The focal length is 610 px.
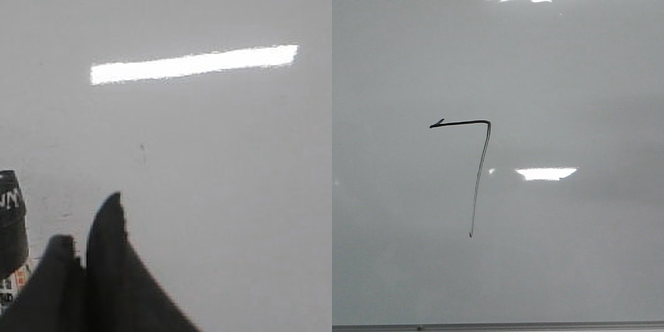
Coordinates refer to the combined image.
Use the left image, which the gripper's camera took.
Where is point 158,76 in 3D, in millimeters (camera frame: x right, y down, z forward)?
(-4, -42, 292)

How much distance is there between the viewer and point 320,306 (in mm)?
319

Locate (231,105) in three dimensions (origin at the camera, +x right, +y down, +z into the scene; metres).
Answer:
(0.031, -0.029, 0.299)

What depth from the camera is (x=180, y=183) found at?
0.30 metres

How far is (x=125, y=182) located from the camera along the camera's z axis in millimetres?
295

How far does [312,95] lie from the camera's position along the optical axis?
305 millimetres

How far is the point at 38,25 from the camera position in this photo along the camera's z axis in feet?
0.92

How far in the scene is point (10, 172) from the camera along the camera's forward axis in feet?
0.87

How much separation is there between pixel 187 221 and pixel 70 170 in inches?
2.42

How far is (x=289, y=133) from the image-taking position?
1.003ft

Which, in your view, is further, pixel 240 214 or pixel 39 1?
pixel 240 214

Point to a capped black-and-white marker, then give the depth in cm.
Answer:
(4,222), 25.8 cm

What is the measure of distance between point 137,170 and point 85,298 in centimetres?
18.8

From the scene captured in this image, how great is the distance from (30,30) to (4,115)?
42mm

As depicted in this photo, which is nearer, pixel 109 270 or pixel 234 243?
pixel 109 270

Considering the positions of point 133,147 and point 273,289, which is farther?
point 273,289

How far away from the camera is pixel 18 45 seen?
0.914 feet

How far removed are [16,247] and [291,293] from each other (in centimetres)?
13.8
